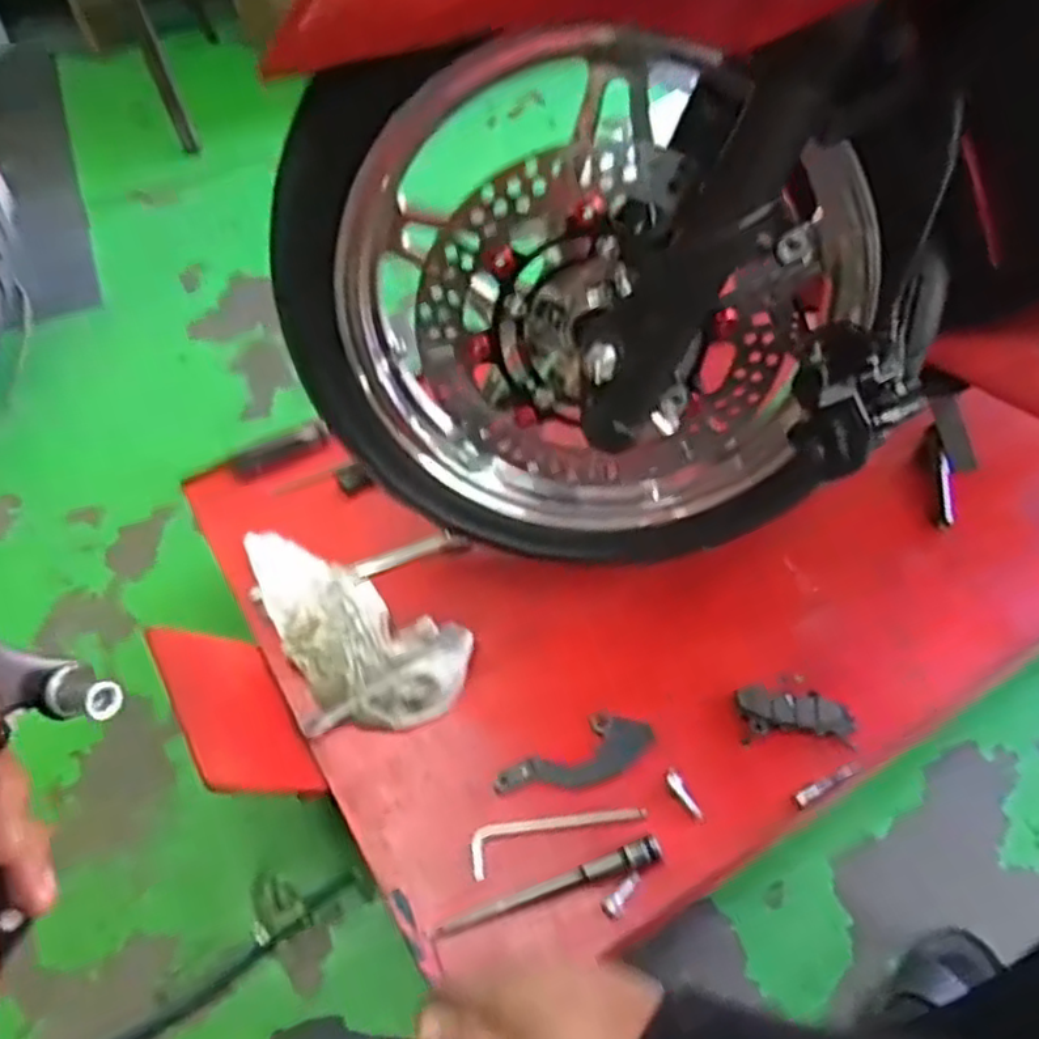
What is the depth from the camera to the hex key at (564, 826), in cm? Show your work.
Edges: (471, 874), (644, 809)
Physical span across the line of sight ~ 14.3 cm
Apparent span = sqrt((644 - 471)**2 + (874 - 809)**2) = 185 px
Focal length ~ 860 px
Distance from the camera = focal length * physical span / apparent span = 860 * 14.3 / 185 = 66.5 cm
